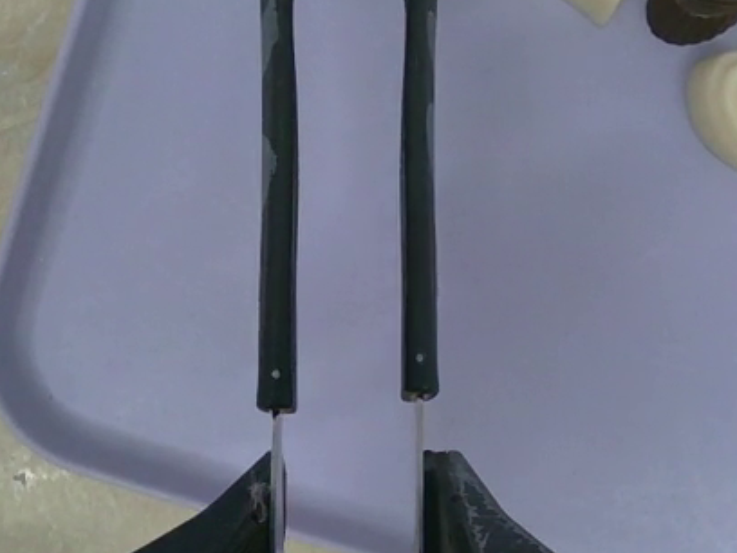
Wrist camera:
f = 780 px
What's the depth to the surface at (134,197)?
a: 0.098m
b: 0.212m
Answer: b
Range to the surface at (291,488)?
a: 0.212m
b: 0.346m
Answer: a
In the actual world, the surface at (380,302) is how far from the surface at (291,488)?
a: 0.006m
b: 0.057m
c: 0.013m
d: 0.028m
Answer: b
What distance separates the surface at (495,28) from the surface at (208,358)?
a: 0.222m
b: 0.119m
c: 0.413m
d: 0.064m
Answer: b
